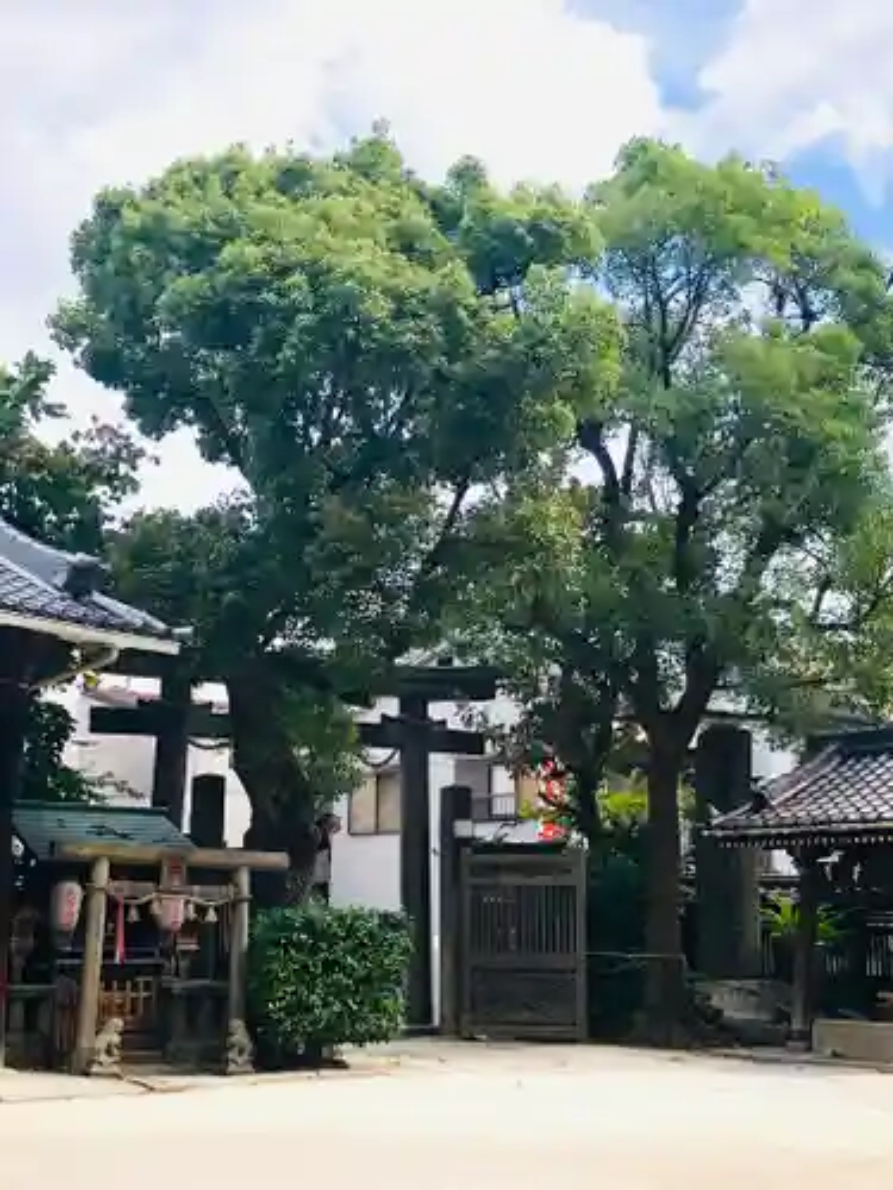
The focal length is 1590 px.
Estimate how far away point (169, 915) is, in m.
15.422
